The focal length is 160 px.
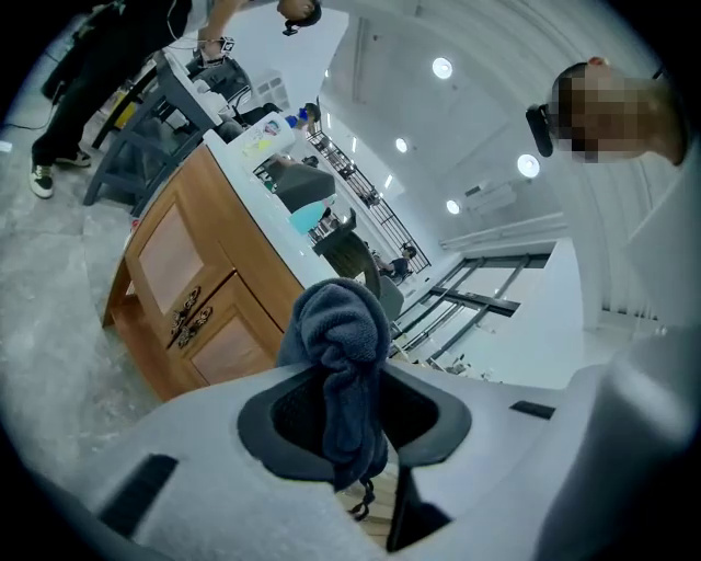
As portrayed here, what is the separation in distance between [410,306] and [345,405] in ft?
17.717

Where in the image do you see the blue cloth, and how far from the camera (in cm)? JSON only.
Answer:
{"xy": [341, 356], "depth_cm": 8.0}

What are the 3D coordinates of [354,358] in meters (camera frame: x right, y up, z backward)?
(0.002, -0.042, -0.079)

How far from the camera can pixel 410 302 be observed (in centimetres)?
509.3

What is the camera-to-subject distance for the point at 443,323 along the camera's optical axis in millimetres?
3543

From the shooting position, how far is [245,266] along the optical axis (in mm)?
237

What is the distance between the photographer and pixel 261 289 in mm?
240

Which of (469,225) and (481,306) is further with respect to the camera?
(469,225)

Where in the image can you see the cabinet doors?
(174, 258)

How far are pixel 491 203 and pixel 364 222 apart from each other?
4010 millimetres

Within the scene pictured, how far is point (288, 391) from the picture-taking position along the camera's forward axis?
60mm

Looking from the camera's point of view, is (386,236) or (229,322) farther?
(386,236)

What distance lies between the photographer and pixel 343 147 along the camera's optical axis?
5.169 meters

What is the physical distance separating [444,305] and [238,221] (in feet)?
15.690

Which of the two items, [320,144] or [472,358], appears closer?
[472,358]

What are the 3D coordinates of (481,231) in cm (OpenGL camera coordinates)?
(396.7, 137.2, -416.3)

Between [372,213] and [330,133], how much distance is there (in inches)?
133.14

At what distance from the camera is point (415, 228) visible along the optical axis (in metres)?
5.806

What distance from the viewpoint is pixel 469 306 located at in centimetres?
339.5
